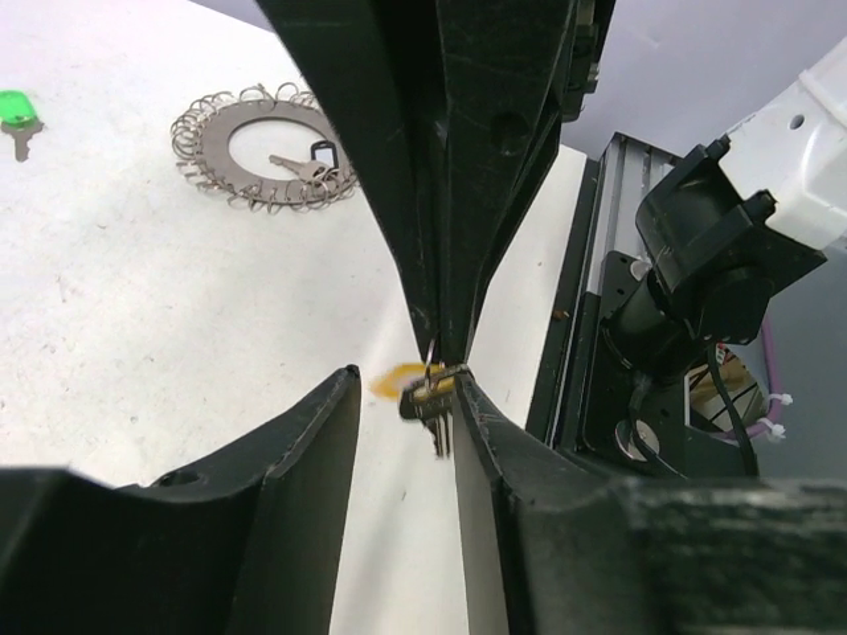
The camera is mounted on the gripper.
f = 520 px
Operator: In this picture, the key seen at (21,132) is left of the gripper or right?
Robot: Left!
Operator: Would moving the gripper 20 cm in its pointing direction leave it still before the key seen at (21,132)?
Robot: Yep.
